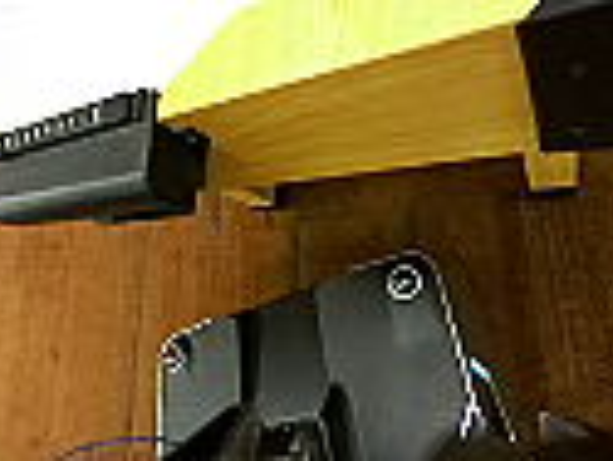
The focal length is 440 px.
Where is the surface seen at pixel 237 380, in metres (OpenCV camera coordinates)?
(-0.127, 0.280, 0.835)

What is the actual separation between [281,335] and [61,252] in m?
1.22

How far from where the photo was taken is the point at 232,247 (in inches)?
50.35

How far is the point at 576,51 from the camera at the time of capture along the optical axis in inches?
7.18

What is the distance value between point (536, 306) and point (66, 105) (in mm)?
836

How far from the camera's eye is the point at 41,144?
368 millimetres

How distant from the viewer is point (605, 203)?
81.6 centimetres

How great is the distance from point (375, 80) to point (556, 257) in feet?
2.54

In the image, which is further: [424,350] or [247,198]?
[247,198]

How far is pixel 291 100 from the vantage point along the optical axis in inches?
10.16

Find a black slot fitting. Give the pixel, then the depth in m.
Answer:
(80, 154), 0.337 m

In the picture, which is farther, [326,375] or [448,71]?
[326,375]

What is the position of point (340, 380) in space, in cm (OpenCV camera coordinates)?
(5.6, 24.3, 71.8)

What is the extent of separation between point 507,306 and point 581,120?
0.72 m

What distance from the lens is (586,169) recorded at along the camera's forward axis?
2.777 feet

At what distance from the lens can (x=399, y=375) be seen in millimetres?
667

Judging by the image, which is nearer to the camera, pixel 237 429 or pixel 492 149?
pixel 237 429

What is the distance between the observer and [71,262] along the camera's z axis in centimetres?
167.0
